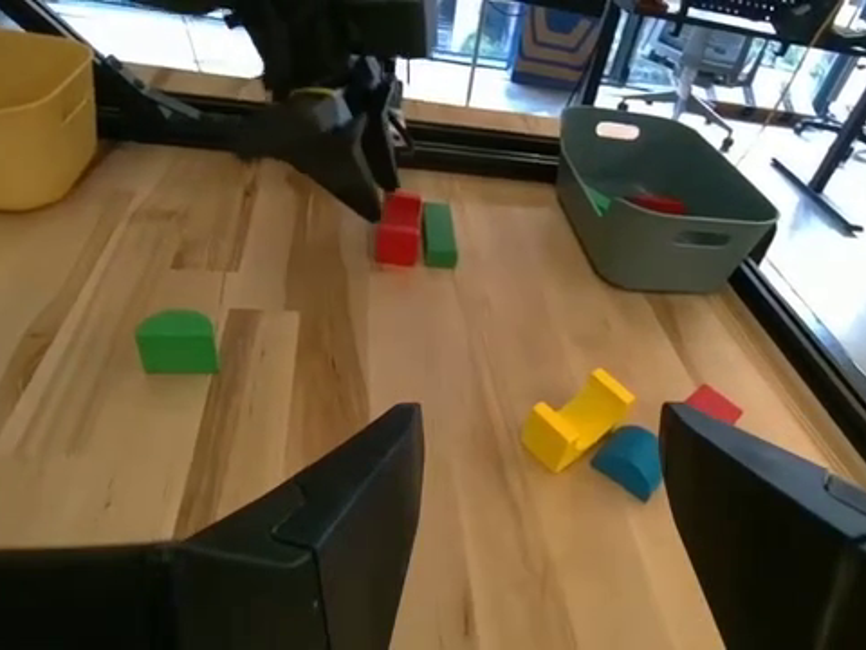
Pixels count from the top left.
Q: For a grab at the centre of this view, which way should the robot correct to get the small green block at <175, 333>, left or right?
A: left
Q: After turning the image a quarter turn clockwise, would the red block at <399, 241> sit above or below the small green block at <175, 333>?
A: below
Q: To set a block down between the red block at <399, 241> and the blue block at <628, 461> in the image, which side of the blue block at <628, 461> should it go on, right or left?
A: left
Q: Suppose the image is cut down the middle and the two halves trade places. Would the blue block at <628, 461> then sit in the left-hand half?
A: yes
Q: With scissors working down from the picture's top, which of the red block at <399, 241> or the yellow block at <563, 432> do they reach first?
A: the red block
